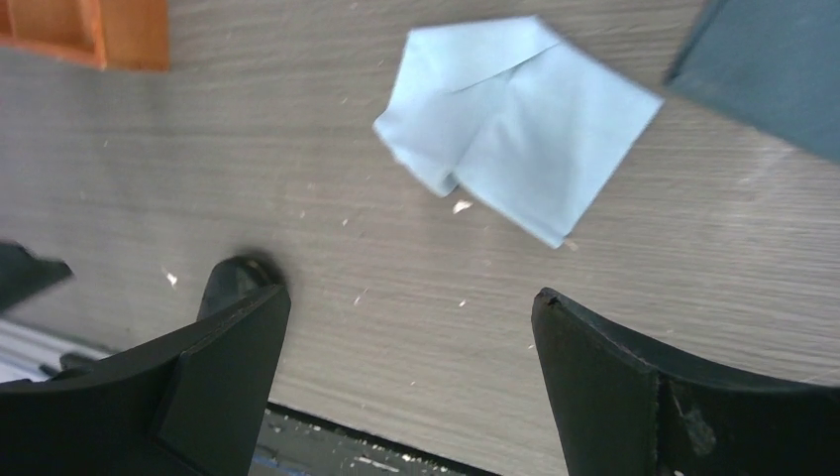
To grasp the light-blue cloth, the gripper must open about 0.085 m.
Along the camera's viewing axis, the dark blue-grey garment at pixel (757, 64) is 0.179 m out.
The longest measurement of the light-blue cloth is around 0.130 m.
